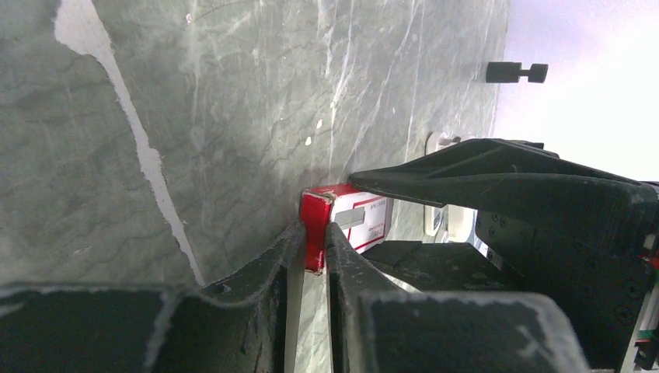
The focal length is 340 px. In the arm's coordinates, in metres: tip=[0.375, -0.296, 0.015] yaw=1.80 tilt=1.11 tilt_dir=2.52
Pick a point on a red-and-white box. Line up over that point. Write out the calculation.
Red-and-white box: pixel (349, 206)
Where the gripper would land: (295, 222)
Error right in the picture ≈ 0.020 m
Error up in the picture ≈ 0.006 m
Picture right, in the arm's axes = (cos(yaw), sin(yaw)) = (cos(1.80), sin(1.80)) = (-0.227, 0.974)
Picture up, in the arm's axes = (-sin(yaw), cos(yaw)) = (-0.974, -0.227)
Move = error right × picture right + error up × picture up = 0.020 × (-0.227, 0.974) + 0.006 × (-0.974, -0.227) = (-0.010, 0.018) m
New position = tip + move = (0.375, -0.296) + (-0.010, 0.018) = (0.365, -0.278) m
Length of the move = √((-0.010)² + 0.018²) = 0.021 m
Lined up before moving (within 0.02 m)? 0.021 ≥ 0.02, so no
